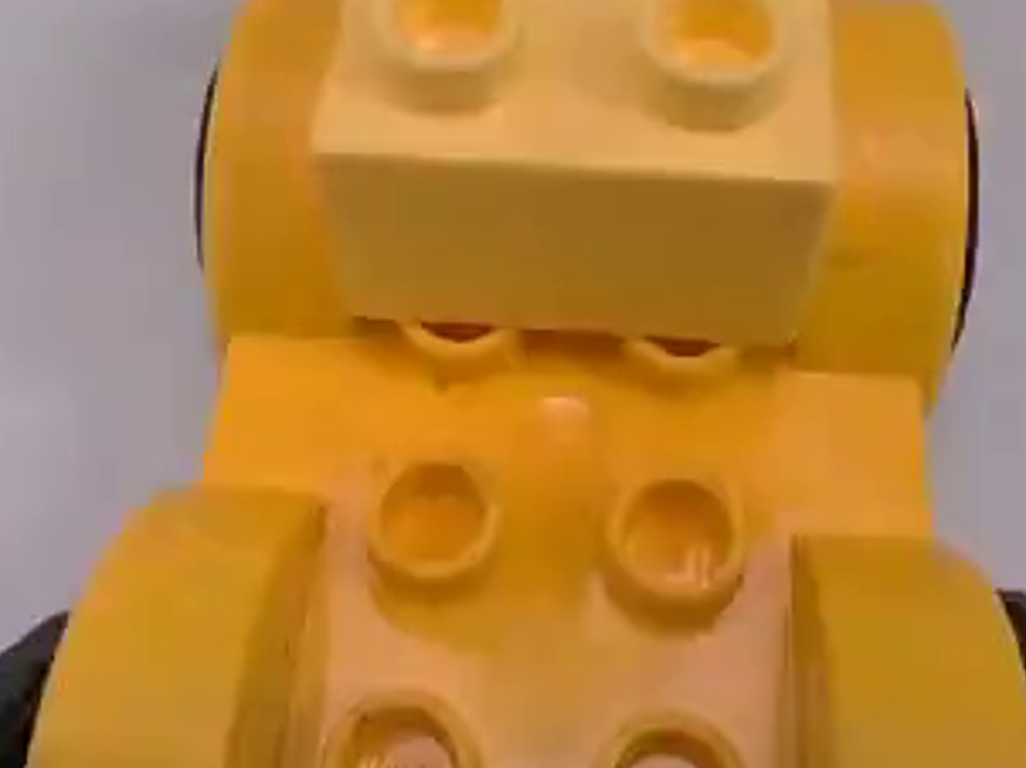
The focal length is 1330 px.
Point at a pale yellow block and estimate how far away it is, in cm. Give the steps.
Pixel: (582, 239)
Edge pixels: (330, 61), (833, 81)
Apparent span = sqrt((833 - 330)**2 + (81 - 61)**2) = 503 px
True span ~ 3.2 cm
Depth = focal length * true span / apparent span = 1330 * 3.2 / 503 = 8.5 cm
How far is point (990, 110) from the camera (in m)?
0.135
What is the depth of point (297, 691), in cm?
8.2
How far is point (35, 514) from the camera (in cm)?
11.6
